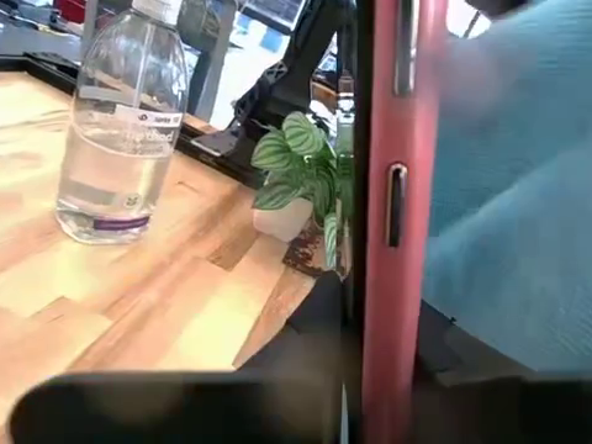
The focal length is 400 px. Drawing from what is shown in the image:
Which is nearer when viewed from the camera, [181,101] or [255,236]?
[181,101]

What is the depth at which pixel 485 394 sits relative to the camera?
0.04m

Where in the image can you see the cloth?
[567,185]

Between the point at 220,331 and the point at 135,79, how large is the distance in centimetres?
21.1

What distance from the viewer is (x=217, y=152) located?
60.7cm

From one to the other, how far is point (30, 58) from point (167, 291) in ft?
1.73

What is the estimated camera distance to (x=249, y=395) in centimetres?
3.5

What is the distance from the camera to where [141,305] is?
32.9 centimetres

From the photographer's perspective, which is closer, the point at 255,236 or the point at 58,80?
the point at 255,236

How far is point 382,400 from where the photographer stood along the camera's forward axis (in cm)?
6.5

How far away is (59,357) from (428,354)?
0.895ft

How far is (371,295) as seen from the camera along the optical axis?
6.2 centimetres

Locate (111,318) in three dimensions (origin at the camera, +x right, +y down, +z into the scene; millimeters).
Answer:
(-137, 72, 306)

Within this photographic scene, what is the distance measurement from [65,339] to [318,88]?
421 millimetres

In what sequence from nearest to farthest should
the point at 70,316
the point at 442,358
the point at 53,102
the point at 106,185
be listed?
1. the point at 442,358
2. the point at 70,316
3. the point at 106,185
4. the point at 53,102

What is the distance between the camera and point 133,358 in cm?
28.4

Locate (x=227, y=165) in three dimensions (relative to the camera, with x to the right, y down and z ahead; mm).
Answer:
(-101, -84, 606)

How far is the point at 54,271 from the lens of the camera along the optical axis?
324mm
